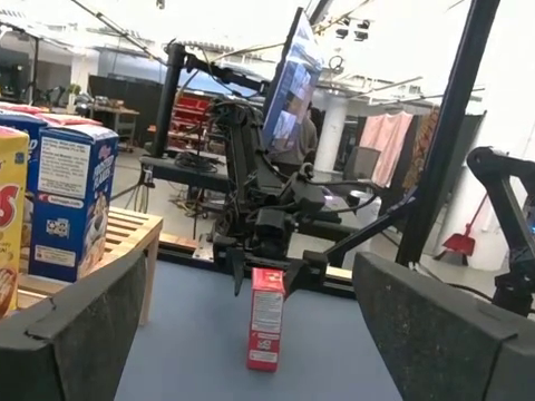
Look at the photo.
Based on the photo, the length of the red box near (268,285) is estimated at 13 cm.
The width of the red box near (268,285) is 4 cm.
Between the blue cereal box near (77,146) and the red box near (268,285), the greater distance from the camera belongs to the red box.
